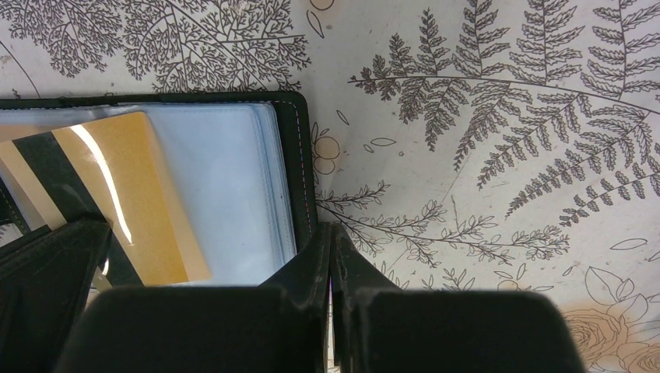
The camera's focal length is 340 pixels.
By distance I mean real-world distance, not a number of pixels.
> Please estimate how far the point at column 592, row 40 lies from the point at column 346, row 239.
Straight-line distance, the point at column 592, row 40 to the point at column 346, row 239: 0.102 m.
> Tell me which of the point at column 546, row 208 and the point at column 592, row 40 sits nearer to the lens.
Of the point at column 592, row 40 and the point at column 546, row 208, the one nearer the lens is the point at column 592, row 40.
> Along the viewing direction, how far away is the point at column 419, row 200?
From where the picture was taken, the point at column 419, row 200 is about 0.139 m away.
